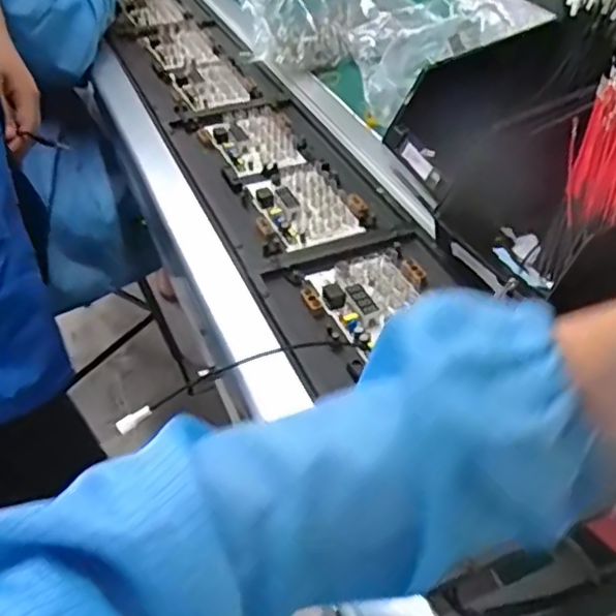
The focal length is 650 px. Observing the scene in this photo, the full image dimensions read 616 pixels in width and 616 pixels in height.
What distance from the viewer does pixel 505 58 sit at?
2.427 feet

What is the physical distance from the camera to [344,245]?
0.688m

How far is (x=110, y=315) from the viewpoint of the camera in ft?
5.539

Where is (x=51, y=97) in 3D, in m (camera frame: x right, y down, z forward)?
(-0.397, -0.325, 1.012)

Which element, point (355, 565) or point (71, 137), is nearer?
point (355, 565)

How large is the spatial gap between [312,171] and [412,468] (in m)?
0.591

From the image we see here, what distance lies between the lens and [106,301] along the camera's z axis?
1756mm

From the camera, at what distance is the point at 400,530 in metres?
0.242

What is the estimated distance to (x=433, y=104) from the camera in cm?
74.8

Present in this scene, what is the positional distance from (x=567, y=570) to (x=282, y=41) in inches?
33.73

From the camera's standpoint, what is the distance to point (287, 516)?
24.8 centimetres

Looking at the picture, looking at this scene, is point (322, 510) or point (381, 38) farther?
point (381, 38)

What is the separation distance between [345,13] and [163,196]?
19.75 inches

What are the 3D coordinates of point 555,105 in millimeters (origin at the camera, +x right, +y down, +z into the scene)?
(238, -194, 628)

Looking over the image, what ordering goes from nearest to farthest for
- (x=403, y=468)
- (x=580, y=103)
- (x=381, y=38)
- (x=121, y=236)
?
(x=403, y=468), (x=580, y=103), (x=381, y=38), (x=121, y=236)

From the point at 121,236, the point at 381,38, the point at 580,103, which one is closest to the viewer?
the point at 580,103

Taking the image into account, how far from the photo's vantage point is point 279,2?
1.063 m

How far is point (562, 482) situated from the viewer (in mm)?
210

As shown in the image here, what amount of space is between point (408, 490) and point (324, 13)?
94.6cm

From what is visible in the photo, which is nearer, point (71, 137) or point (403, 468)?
point (403, 468)

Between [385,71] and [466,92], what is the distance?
0.208 metres

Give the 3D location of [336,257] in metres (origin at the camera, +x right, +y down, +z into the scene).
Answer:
(0.029, -0.051, 0.661)

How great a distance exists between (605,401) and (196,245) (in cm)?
123.1
